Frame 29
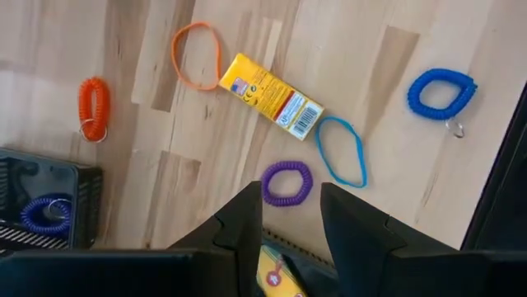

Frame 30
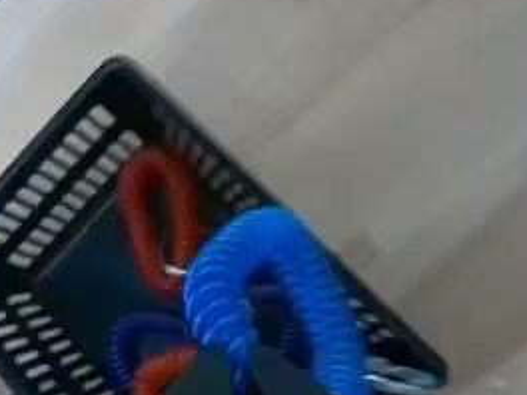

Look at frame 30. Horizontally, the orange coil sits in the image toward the left.
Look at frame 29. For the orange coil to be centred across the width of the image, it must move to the right.
